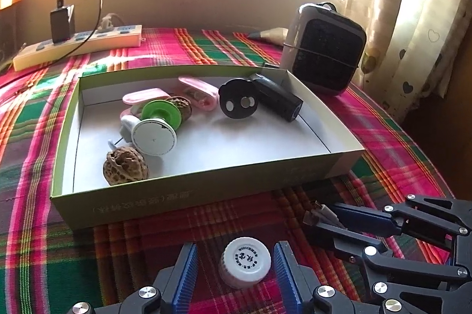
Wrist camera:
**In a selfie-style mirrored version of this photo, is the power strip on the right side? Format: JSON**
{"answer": "yes"}

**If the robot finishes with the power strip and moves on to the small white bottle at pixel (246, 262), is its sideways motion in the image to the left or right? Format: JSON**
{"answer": "right"}

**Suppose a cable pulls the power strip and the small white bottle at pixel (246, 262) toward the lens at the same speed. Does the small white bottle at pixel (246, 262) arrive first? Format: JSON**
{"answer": "yes"}

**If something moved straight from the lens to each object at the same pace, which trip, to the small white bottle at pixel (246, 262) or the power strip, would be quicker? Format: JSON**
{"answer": "the small white bottle"}

